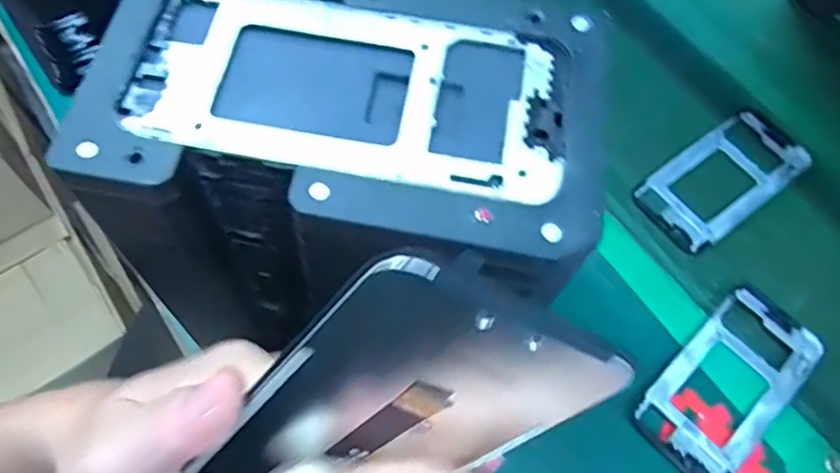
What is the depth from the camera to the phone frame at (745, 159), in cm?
53.5
